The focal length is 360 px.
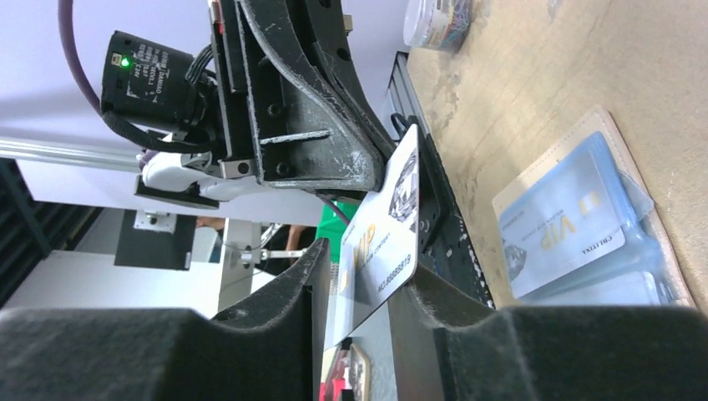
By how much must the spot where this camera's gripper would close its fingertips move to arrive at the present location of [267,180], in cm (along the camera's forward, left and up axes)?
(3.6, 4.6, 2.9)

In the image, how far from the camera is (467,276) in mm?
314

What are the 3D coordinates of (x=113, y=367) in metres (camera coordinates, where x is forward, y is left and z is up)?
(0.031, 0.021, -0.014)

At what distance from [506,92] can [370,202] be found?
0.656ft

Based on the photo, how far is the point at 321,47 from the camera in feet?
0.572

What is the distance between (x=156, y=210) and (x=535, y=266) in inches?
47.08

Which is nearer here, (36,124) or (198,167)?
(198,167)

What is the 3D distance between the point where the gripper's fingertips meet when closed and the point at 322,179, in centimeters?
3.5

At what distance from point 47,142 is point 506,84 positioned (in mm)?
828

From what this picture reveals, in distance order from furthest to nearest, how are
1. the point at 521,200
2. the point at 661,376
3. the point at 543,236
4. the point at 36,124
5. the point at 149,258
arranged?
the point at 149,258
the point at 36,124
the point at 521,200
the point at 543,236
the point at 661,376

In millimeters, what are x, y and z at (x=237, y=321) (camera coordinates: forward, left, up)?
(68, 23, -21)

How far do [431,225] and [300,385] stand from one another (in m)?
0.322

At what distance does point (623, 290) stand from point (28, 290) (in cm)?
361.2

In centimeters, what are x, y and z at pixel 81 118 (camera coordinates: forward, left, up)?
(67.1, 52.4, 16.6)

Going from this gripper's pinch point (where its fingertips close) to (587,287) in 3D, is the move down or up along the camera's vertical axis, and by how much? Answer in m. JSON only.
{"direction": "down", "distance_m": 0.024}

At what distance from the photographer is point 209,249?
3015mm

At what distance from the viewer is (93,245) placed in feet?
10.432

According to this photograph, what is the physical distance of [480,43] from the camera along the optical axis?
1.107 feet

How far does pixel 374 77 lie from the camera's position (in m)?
0.689

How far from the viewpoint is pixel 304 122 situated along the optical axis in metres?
0.171

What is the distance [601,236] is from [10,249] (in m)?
3.579

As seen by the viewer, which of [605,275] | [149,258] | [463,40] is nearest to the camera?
[605,275]

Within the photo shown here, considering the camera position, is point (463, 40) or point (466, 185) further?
point (463, 40)

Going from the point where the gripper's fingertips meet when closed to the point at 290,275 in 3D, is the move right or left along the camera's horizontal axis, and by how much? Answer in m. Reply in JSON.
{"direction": "left", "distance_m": 0.018}

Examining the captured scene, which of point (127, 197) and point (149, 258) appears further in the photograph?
point (149, 258)

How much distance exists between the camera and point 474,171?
0.325 metres

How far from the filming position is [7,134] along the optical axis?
2.272 ft
